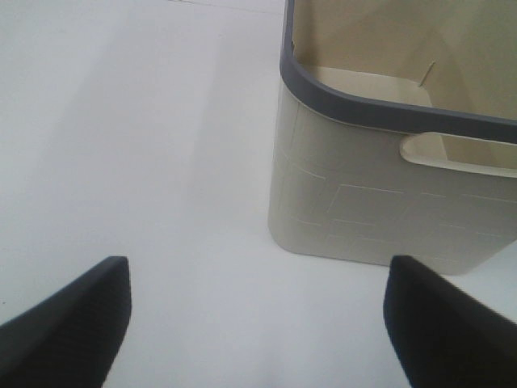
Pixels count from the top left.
**Question:** Left of the end effector or right of it, where's the beige bin at [388, 203]? Tell me briefly.
**Answer:** Right, I think.

**Question:** Forward distance along the gripper's pointing direction, fingertips to the beige bin at [388, 203] (inches)? Tell me briefly.
**Answer:** Still 6.8 inches.

